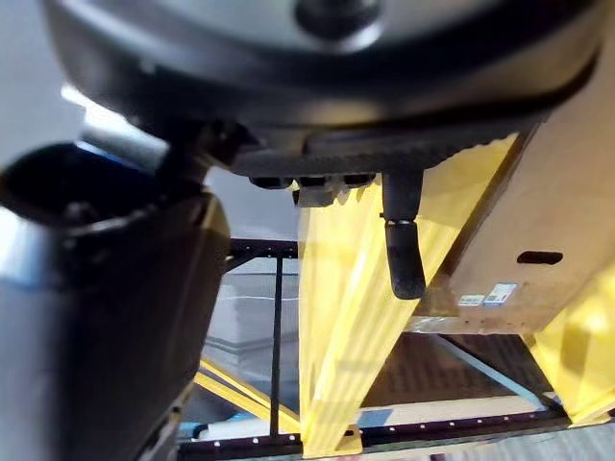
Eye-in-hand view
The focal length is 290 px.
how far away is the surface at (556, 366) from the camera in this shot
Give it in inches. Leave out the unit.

21.6

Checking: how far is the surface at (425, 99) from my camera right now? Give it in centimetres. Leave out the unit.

4.8

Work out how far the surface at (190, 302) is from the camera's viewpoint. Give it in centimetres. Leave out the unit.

5.9

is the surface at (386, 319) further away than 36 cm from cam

No

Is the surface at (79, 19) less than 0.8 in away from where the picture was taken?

No

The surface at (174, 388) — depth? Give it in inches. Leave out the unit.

2.4

